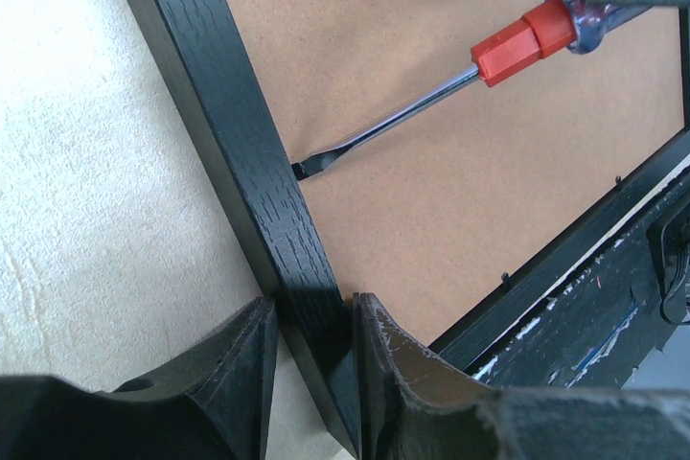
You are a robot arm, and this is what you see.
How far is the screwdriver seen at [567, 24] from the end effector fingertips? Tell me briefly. From the fingertips, the distance to the screwdriver seen at [567, 24] comes to 11.0cm.
